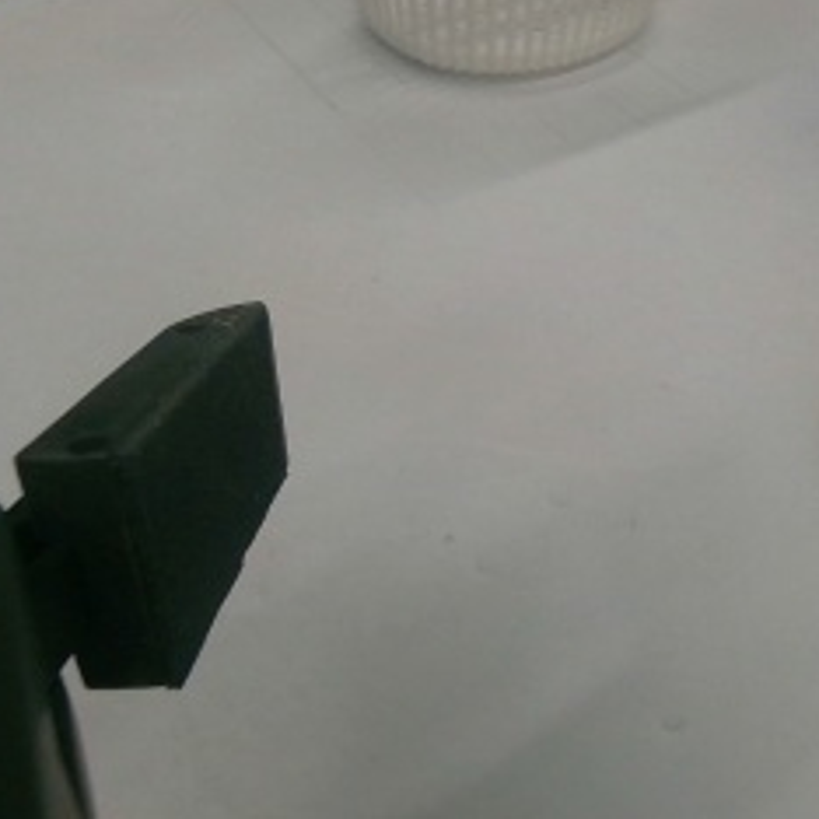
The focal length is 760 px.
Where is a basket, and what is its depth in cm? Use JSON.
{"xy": [512, 22], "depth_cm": 27.2}
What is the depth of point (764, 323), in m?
0.223
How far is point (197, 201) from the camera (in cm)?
24.3
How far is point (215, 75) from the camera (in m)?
0.287
